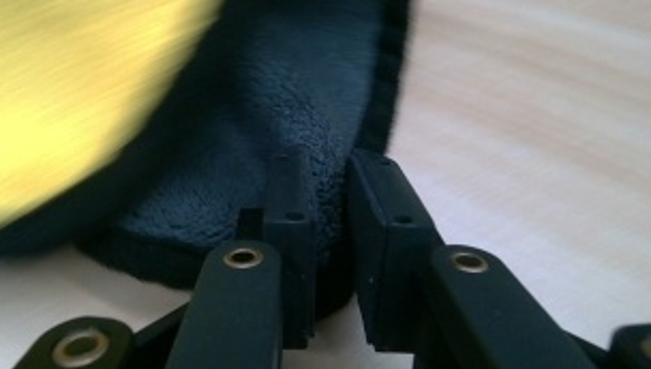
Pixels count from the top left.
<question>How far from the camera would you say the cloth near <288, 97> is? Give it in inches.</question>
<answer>4.6 inches</answer>
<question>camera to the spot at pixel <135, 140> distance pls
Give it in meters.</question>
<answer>0.099 meters</answer>
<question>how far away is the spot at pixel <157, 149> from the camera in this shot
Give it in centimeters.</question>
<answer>10.2 centimeters</answer>
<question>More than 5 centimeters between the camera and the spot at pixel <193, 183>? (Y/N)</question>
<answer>Y</answer>
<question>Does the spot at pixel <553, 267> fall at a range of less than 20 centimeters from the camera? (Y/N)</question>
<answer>Y</answer>
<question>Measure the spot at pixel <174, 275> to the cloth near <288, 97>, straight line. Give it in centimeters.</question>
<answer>5.1 centimeters</answer>
